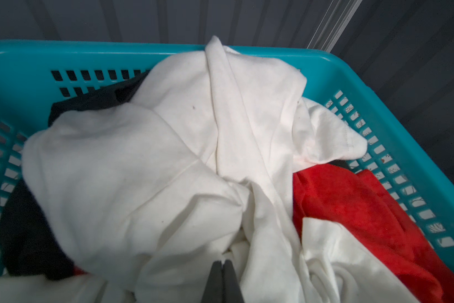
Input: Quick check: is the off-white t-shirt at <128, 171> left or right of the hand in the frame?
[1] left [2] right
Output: 1
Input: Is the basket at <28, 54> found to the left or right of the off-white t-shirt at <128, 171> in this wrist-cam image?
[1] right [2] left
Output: 2
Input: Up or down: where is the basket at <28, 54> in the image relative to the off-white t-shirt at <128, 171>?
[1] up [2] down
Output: 1
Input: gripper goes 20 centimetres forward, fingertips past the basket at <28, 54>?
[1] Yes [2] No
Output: 1
